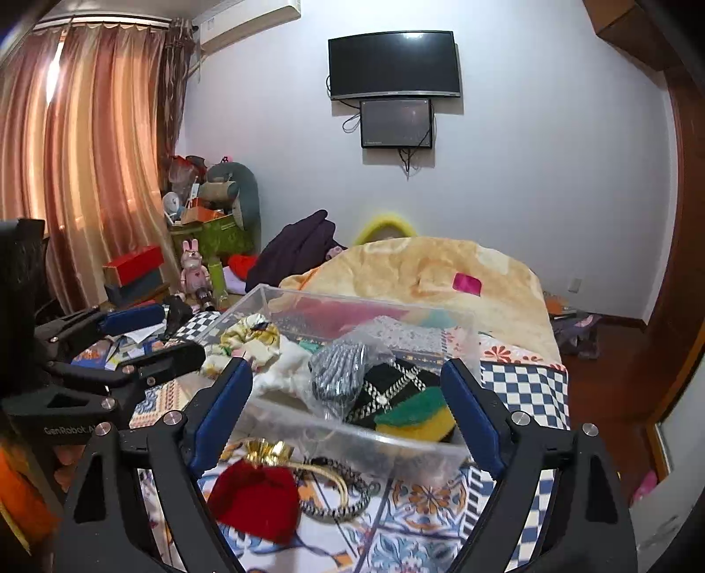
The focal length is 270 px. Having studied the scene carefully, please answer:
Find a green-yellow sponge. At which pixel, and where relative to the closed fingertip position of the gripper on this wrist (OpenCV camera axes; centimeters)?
[417,417], offset (4.6, 4.5, 3.1)

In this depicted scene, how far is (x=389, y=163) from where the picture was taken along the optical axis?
1422 millimetres

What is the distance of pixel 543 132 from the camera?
39.76 inches

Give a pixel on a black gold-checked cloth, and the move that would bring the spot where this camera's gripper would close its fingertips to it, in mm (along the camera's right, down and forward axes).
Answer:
(392, 388), offset (38, 42, 82)

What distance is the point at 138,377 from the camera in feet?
0.33

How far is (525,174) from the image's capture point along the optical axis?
1.17 metres

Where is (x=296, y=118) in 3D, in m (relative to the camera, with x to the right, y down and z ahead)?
(-0.301, -1.092, 1.447)

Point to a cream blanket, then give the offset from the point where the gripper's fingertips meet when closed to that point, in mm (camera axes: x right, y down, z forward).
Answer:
[419, 269], offset (218, -104, 652)

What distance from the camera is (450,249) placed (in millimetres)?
790

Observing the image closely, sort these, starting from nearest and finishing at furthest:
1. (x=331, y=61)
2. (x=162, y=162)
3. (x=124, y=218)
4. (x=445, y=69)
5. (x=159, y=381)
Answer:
(x=159, y=381)
(x=445, y=69)
(x=331, y=61)
(x=124, y=218)
(x=162, y=162)

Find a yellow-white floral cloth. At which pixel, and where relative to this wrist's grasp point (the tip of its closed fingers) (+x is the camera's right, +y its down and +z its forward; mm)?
[251,340], offset (-83, 5, 99)

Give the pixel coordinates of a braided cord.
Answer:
(339, 494)

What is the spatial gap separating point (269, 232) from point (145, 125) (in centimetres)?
128.8

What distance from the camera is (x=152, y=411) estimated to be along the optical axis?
239 millimetres

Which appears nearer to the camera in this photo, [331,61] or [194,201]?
[331,61]

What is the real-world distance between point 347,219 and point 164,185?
56.34 inches

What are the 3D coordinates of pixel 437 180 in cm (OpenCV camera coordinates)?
(51.9, -62.7, 137.6)

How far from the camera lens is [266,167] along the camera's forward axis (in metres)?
1.66

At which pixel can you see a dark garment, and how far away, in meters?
[300,251], 0.943 meters

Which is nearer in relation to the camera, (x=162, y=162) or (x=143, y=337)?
(x=143, y=337)

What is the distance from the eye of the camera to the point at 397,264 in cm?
81.5

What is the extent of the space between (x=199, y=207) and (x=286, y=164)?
2.039 feet

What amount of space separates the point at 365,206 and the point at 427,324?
4.653 feet
